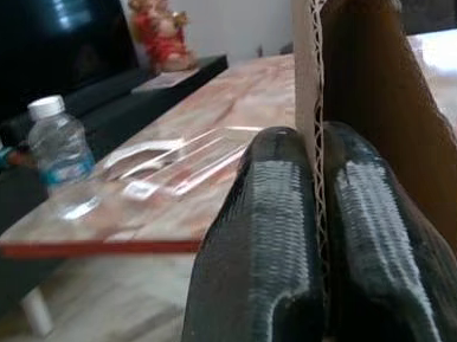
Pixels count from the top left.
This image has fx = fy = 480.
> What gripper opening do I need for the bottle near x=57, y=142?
5.5 cm
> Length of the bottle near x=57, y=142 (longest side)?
13.3 cm
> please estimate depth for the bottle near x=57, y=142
50.6 cm
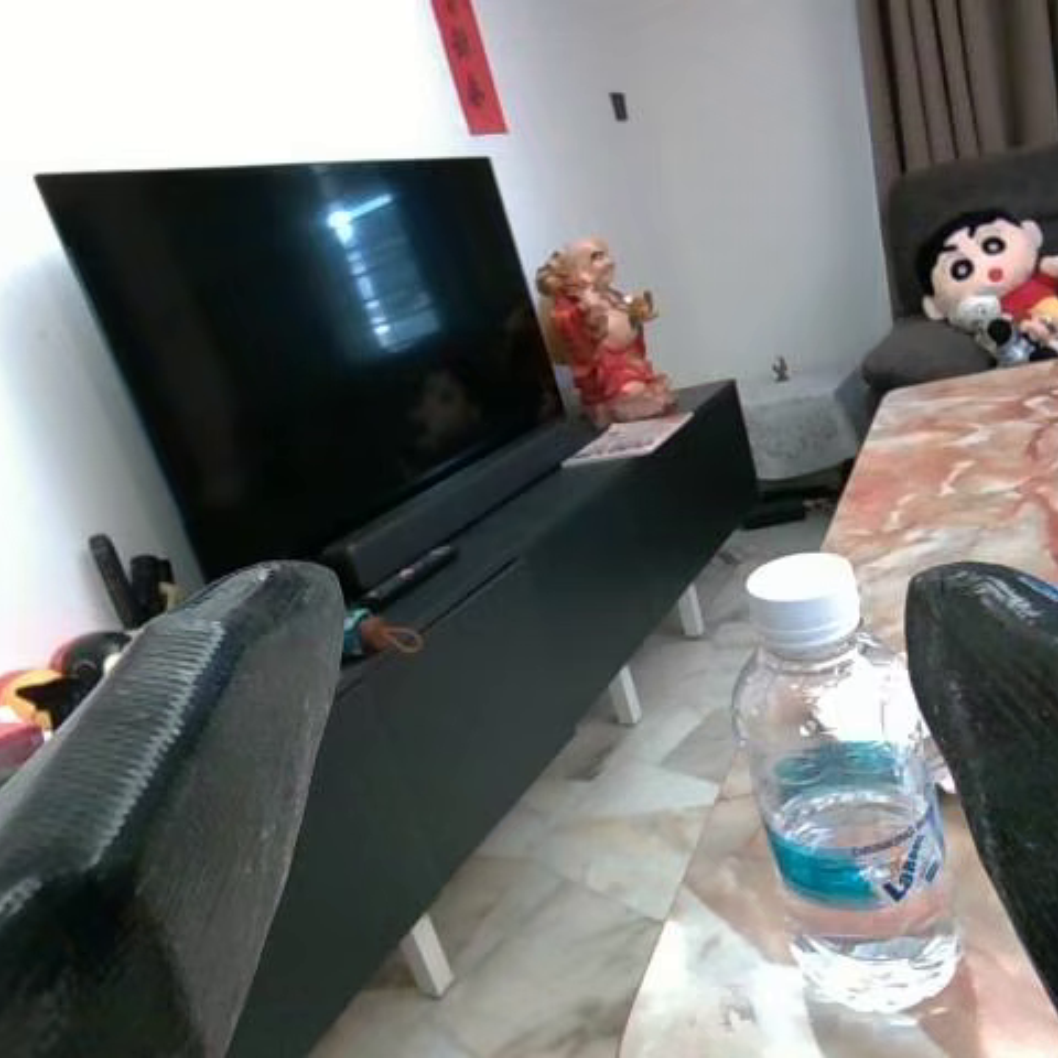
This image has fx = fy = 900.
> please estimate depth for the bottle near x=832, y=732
24.2 cm
